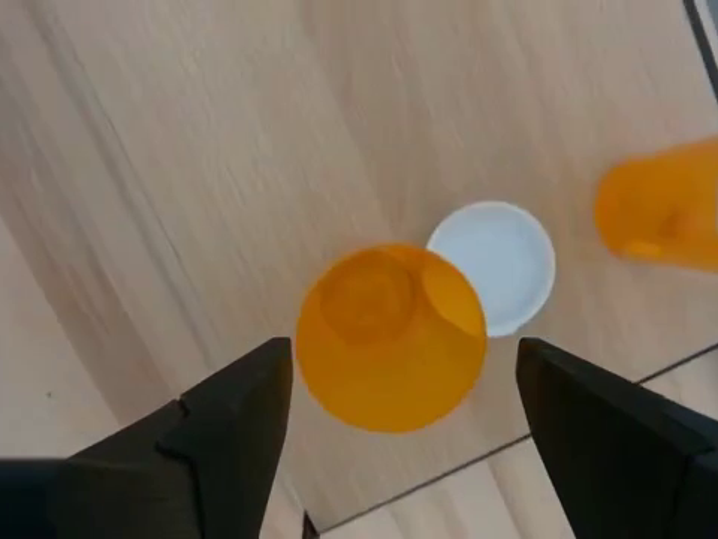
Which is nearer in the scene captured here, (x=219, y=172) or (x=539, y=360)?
(x=539, y=360)

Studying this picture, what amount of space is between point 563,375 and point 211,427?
2.35 inches

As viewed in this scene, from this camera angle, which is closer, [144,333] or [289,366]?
[289,366]

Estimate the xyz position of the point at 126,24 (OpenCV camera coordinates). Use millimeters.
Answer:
(-76, -80, 159)

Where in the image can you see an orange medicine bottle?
[391, 337]

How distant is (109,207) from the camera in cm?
20.7

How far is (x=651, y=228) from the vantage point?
14.1cm

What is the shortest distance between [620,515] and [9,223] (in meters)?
0.237

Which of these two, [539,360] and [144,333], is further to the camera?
[144,333]

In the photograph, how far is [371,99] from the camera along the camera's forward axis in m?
0.166

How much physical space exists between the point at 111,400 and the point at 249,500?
6.52 inches

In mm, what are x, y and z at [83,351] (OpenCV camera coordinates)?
(-121, 36, 212)

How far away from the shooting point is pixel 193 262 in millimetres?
168

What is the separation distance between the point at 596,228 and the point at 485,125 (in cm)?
5.5

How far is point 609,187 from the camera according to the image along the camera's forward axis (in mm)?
163

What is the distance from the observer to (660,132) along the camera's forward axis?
0.566ft

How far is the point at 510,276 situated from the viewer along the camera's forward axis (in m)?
0.172

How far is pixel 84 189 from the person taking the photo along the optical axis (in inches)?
8.10
